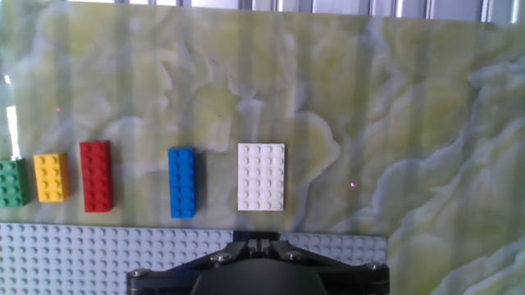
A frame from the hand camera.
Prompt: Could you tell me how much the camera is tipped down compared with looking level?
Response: Approximately 80 degrees

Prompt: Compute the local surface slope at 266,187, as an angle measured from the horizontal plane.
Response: Approximately 2 degrees

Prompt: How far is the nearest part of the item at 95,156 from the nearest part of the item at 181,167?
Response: Approximately 4 cm

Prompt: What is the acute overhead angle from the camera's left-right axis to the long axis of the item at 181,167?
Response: Approximately 89 degrees

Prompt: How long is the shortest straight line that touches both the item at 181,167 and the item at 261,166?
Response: Approximately 3 cm

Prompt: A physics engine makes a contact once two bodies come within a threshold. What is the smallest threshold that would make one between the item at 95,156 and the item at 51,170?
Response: Approximately 1 cm

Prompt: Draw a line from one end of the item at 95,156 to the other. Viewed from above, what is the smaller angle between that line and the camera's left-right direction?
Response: Approximately 90 degrees

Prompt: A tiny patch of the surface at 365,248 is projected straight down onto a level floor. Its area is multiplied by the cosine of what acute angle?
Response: Approximately 2 degrees

